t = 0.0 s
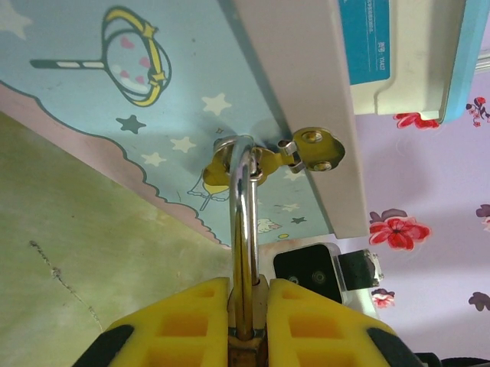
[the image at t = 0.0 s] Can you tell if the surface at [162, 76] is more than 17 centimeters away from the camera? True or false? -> false
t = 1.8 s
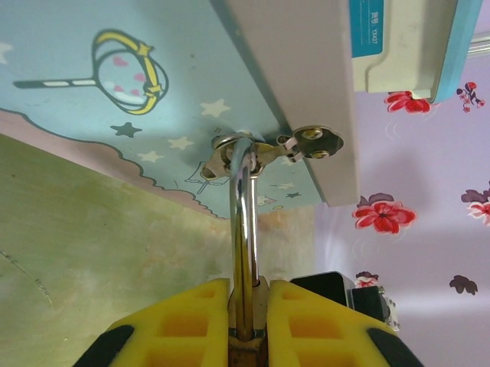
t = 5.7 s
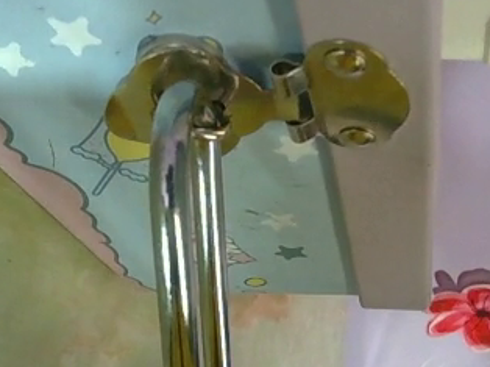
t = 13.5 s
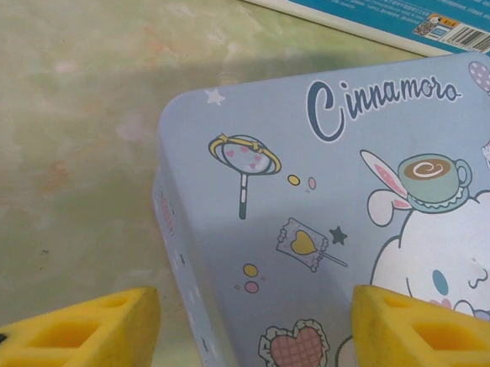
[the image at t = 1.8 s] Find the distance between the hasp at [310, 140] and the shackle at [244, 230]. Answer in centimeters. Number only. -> 2.9
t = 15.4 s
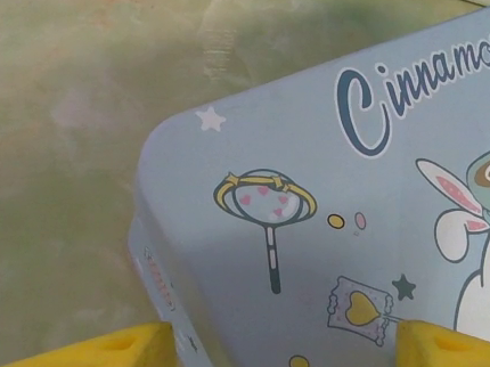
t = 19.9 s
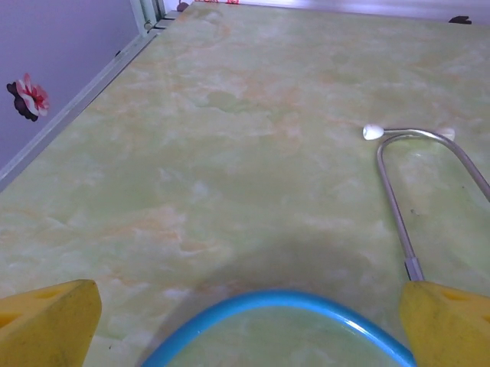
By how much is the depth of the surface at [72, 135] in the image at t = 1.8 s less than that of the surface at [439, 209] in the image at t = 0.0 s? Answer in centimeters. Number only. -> 53.7
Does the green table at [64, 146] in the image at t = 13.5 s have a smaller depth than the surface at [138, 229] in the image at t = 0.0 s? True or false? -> false
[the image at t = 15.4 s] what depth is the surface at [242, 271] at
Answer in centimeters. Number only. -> 8.8
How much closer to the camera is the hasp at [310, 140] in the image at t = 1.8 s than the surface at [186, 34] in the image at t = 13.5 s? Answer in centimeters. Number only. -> 12.5
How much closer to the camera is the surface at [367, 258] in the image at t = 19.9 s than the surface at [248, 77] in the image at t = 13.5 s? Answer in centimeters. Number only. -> 3.8
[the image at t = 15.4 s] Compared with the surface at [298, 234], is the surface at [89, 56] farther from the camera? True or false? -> true
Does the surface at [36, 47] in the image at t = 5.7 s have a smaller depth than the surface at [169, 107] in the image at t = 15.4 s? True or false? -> true
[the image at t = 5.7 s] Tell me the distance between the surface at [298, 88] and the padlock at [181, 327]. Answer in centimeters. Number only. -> 3.2
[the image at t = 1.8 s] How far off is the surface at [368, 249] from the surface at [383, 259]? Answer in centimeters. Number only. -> 3.5
